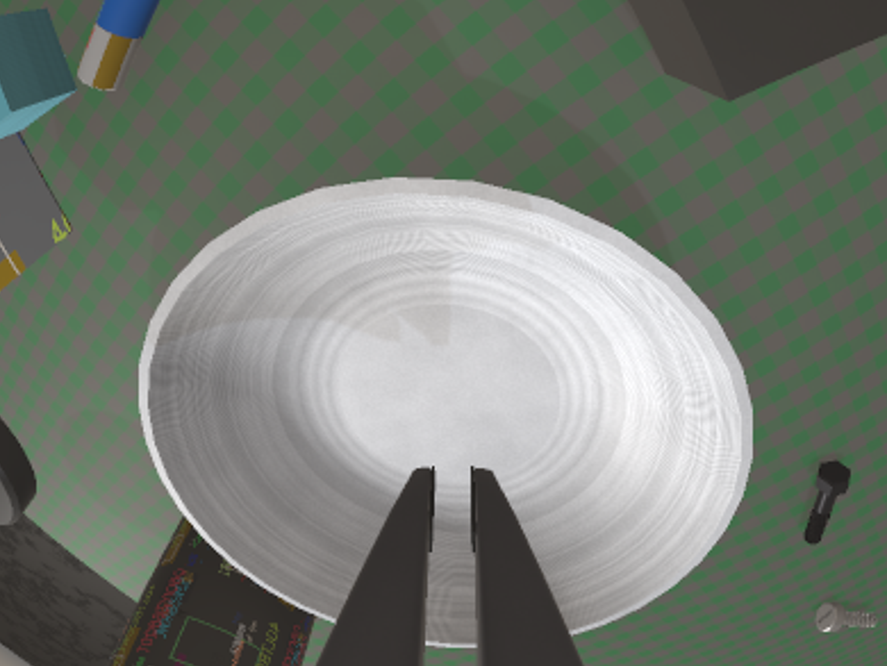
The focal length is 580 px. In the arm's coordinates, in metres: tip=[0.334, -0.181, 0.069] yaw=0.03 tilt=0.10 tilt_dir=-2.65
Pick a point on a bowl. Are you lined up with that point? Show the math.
Bowl: pixel (451, 378)
Spot straight below the gripper: (467, 373)
Gap right in the picture ~ -0.005 m
Gap up in the picture ~ -0.003 m
Picture right, in the arm's axes = (cos(yaw), sin(yaw)) = (cos(0.03), sin(0.03)) = (1.000, 0.030)
Picture up, in the arm's axes = (-sin(yaw), cos(yaw)) = (-0.030, 1.000)
Move = gap right * picture right + gap up * picture up = -0.005 * (1.000, 0.030) + (-0.003) * (-0.030, 1.000) = (-0.005, -0.003) m
Target = tip + move = (0.334, -0.181) + (-0.005, -0.003) = (0.329, -0.184) m
Distance to move = sqrt((-0.005)**2 + (-0.003)**2) = 0.006 m
Lined up (within 0.02 m)? 0.006 < 0.02, so yes
